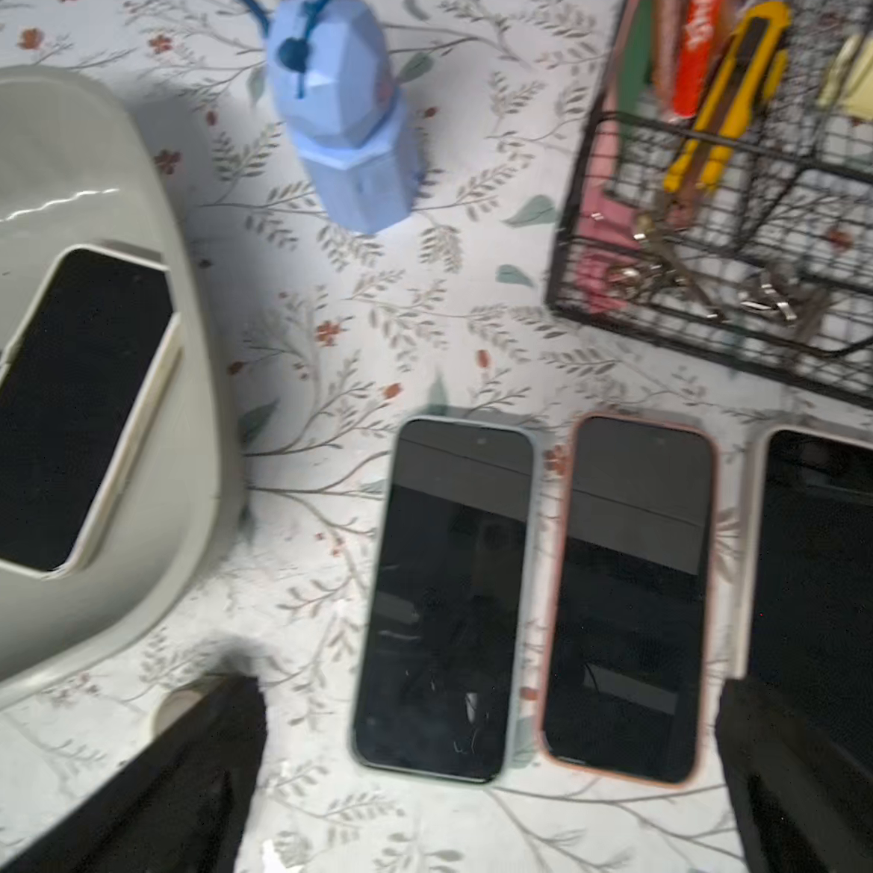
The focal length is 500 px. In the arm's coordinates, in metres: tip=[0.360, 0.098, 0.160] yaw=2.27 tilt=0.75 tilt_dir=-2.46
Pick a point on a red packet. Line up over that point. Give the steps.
Red packet: at (701, 30)
Where the gripper would land: (498, 630)
Offset right in the image ≈ 0.092 m
Offset up in the image ≈ 0.253 m
Image right, in the arm's axes = (cos(yaw), sin(yaw)) = (cos(2.27), sin(2.27)) = (-0.644, 0.765)
Image up, in the arm's axes = (-sin(yaw), cos(yaw)) = (-0.765, -0.644)
Move = offset right × image right + offset up × image up = 0.092 × (-0.644, 0.765) + 0.253 × (-0.765, -0.644) = (-0.253, -0.093) m
New position = tip + move = (0.360, 0.098) + (-0.253, -0.093) = (0.107, 0.005) m
Distance to move = √((-0.253)² + (-0.093)²) = 0.270 m
Lined up to begin with (within 0.02 m)? 0.270 ≥ 0.02, so no
